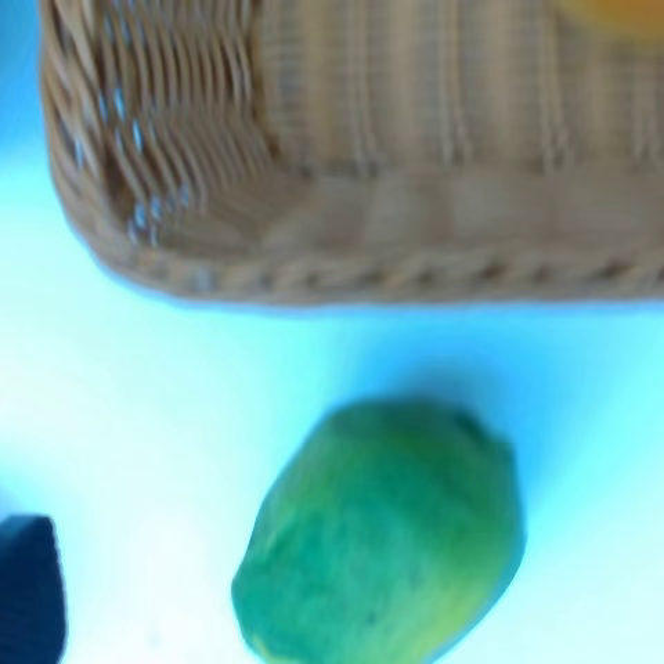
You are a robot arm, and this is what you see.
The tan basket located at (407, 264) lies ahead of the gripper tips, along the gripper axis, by 7.0 cm.
